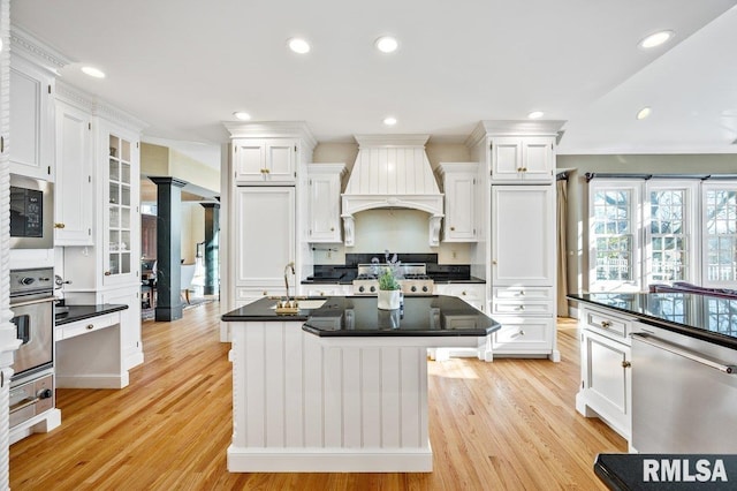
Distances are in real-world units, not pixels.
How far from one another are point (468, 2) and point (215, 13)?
5.07 ft

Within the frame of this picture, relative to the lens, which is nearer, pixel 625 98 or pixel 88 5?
pixel 88 5

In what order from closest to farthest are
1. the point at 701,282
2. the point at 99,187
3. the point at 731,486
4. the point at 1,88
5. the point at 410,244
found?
the point at 731,486, the point at 1,88, the point at 99,187, the point at 410,244, the point at 701,282

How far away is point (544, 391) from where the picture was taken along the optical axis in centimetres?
306

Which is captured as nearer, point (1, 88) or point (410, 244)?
point (1, 88)

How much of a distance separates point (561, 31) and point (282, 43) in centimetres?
192

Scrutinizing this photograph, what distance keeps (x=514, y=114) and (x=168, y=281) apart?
6.06 metres

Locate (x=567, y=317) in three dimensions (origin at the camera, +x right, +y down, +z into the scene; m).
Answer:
(3.60, 1.30, 6.02)

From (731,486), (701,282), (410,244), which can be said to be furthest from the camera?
(701,282)

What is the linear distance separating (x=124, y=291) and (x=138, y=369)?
88 cm

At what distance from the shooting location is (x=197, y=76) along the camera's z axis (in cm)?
286

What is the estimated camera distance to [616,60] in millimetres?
2592

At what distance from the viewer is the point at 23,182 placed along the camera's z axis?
2262 mm

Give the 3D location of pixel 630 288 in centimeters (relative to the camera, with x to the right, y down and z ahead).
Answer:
(441, 73, 560)

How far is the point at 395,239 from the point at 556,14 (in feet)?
10.00

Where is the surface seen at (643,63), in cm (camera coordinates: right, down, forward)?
(219, -145, 265)

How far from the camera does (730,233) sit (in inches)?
225

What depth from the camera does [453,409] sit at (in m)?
2.72

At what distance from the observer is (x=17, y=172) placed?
222 cm

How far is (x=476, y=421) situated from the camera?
2.54 meters

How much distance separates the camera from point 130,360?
11.8ft

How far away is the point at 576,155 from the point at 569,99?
2965mm
